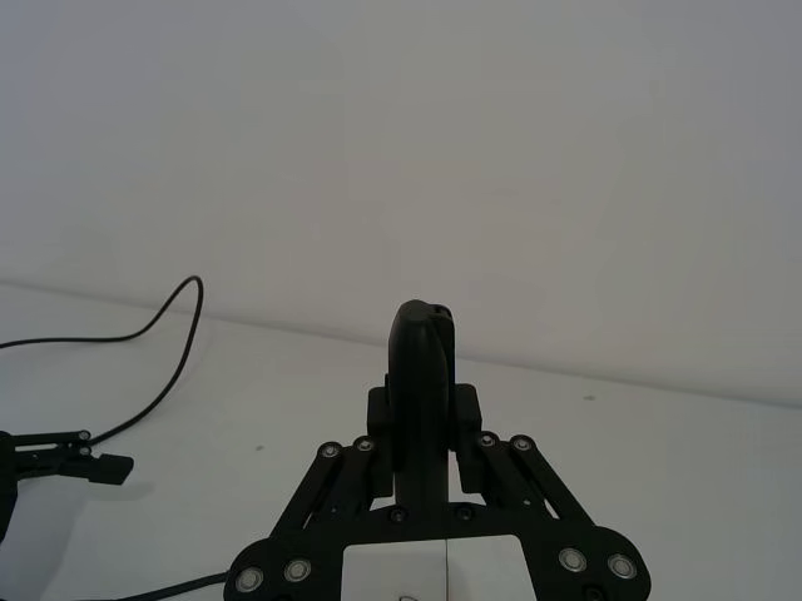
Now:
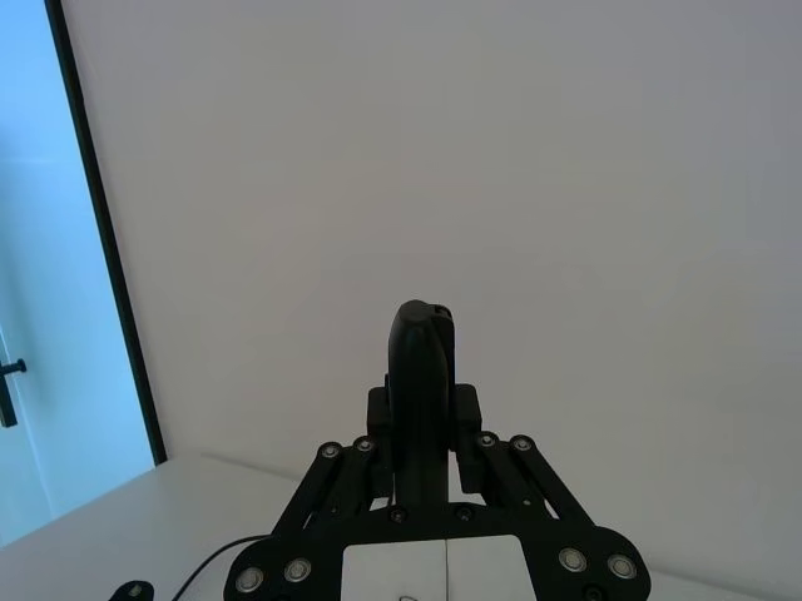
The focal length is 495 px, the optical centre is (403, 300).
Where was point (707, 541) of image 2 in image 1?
[488, 328]
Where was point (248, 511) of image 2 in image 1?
[29, 323]
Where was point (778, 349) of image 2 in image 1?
[565, 148]
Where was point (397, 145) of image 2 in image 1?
out of view
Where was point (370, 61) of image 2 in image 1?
out of view
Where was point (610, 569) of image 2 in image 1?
on the gripper
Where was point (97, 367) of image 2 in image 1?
out of view
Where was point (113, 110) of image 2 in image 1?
out of view
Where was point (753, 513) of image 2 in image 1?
[526, 301]
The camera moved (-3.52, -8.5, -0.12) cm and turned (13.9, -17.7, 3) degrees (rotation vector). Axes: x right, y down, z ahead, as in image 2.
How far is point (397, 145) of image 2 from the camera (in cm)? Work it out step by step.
In image 1: out of view, so can't triangulate
Estimated depth ≈ 51.7 cm
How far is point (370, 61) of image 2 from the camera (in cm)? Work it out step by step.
In image 1: out of view, so can't triangulate
Estimated depth ≈ 50.7 cm
